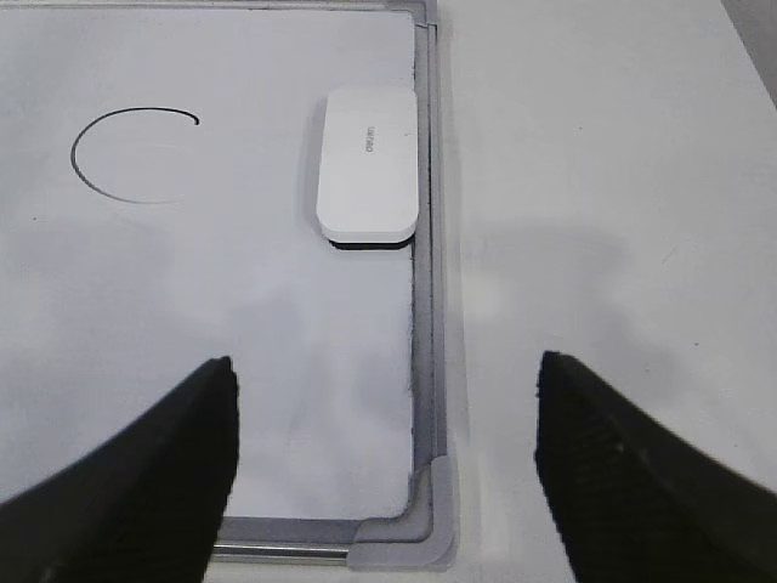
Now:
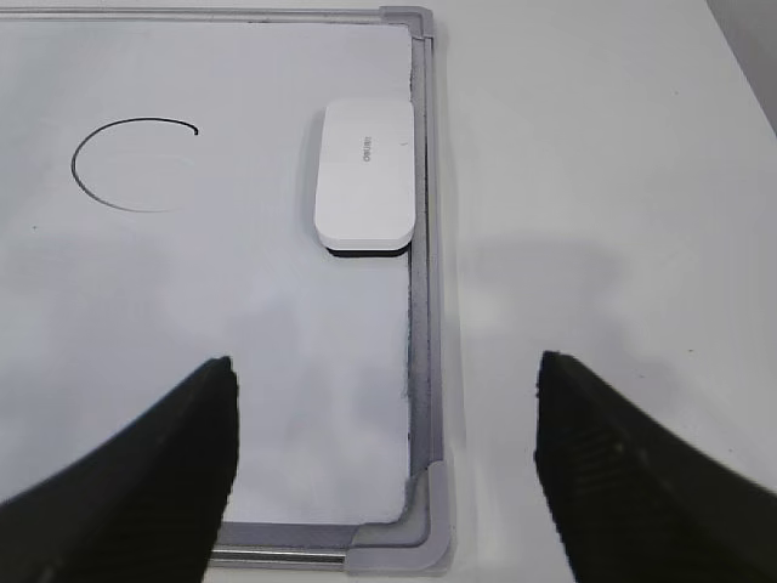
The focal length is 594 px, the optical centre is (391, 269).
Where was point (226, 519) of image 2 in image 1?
[228, 513]
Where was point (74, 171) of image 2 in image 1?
[74, 162]
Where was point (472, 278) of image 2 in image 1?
[476, 271]
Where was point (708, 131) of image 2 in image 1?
[716, 121]
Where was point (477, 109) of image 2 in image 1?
[481, 98]
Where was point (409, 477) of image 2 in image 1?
[413, 472]
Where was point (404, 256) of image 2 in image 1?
[408, 249]
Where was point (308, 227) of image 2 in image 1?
[310, 219]
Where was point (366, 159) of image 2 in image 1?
[368, 150]
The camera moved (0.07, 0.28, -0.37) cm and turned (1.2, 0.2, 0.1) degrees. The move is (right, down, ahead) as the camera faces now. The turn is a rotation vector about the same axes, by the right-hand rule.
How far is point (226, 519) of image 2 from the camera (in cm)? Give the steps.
In image 1: (228, 513)
Lens distortion: small
Corrected for the turn = (228, 513) rotated by (-1.2, -0.2, -0.1) degrees = (225, 528)
Shift in y = 528 - 519 = 9 px, too small to triangulate
Estimated depth ≈ 28.2 cm
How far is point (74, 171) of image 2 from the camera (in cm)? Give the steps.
In image 1: (74, 162)
Lens distortion: small
Corrected for the turn = (74, 162) rotated by (-1.2, -0.2, -0.1) degrees = (72, 175)
Shift in y = 175 - 171 = 4 px, too small to triangulate
Estimated depth ≈ 42.0 cm
